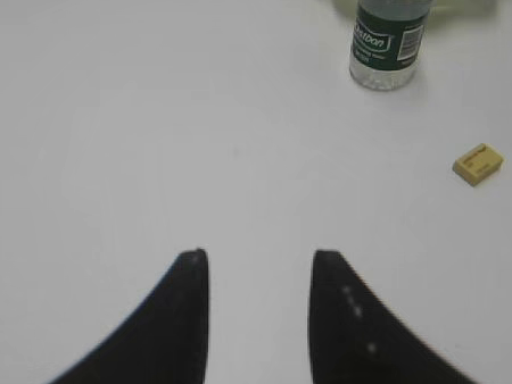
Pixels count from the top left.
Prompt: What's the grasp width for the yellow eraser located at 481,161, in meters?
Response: roughly 0.024 metres

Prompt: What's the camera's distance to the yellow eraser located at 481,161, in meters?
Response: roughly 0.431 metres

